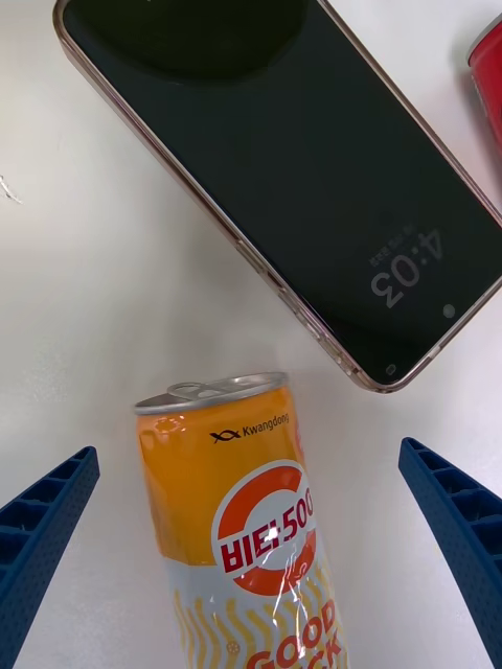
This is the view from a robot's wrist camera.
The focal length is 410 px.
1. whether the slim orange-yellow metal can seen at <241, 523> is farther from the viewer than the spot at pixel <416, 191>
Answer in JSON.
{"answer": false}
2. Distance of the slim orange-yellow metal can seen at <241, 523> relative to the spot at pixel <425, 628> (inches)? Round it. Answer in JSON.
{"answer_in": 5}
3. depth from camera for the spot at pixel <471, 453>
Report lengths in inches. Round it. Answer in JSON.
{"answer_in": 7}
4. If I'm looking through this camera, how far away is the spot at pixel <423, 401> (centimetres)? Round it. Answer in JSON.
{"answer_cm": 18}
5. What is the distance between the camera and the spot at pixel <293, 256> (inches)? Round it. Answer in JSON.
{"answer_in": 5}
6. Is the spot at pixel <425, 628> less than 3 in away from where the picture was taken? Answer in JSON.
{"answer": false}
